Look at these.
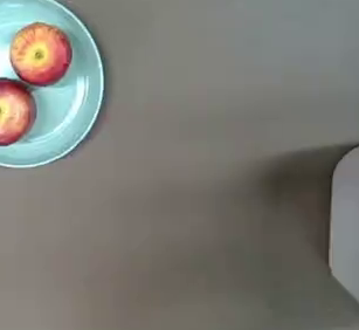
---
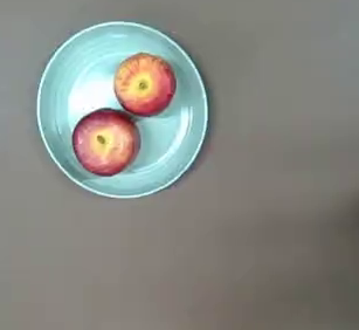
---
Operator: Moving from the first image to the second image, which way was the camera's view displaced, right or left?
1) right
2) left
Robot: 2) left
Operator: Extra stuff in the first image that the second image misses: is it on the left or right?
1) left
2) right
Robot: 2) right
